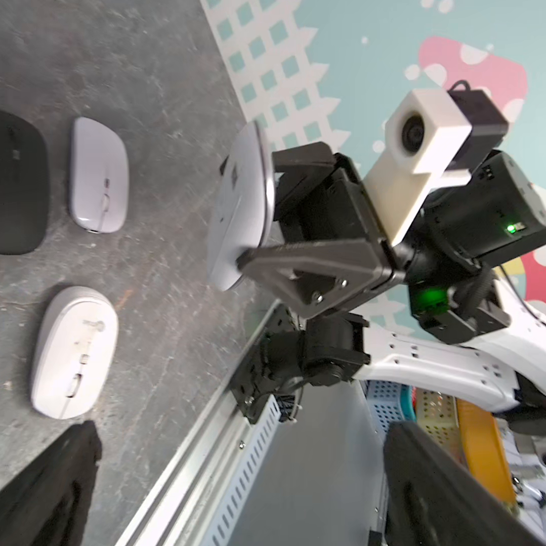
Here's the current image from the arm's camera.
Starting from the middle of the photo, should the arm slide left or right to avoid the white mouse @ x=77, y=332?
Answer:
right
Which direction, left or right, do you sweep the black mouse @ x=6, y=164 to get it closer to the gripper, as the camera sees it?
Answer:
right
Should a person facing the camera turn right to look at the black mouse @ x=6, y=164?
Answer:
yes
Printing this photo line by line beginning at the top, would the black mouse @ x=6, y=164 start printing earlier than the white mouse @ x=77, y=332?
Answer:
yes
